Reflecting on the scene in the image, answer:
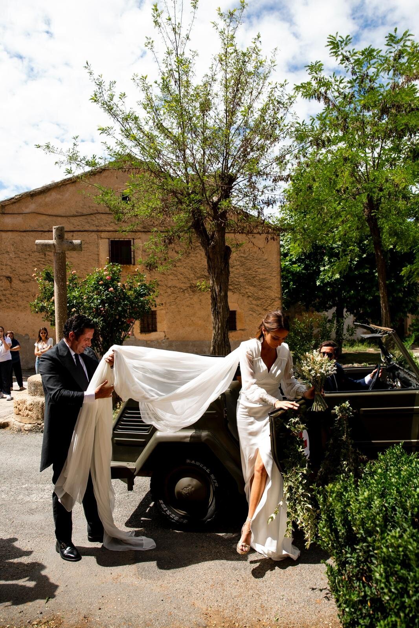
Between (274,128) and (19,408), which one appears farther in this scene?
(274,128)

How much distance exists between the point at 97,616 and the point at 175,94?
9758mm

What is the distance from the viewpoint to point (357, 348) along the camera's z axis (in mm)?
24188

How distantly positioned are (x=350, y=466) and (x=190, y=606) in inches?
59.6

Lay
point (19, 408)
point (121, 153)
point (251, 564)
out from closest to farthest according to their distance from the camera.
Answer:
point (251, 564), point (19, 408), point (121, 153)

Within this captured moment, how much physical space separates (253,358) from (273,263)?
49.7ft

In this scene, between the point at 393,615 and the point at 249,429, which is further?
the point at 249,429

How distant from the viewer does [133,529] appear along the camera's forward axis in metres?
4.43

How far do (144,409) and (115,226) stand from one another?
1464 cm

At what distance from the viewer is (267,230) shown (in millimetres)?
13836

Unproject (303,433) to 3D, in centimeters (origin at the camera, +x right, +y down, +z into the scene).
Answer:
(75, 96, 380)

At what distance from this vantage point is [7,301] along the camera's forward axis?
17641 millimetres

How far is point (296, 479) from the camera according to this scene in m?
3.60

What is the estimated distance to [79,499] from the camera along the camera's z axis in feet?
12.9

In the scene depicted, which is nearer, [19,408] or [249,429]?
[249,429]

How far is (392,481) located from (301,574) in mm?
1277

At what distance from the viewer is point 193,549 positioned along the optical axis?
400cm

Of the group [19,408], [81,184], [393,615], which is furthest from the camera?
[81,184]

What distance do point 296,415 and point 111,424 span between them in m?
1.65

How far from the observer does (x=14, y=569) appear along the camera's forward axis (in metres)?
3.75

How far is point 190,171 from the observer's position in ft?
35.1

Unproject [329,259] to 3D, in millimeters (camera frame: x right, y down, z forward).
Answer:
(5740, -2594, 22625)

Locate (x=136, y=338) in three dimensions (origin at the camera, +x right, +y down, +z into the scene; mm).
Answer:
(-2778, 931, 18000)
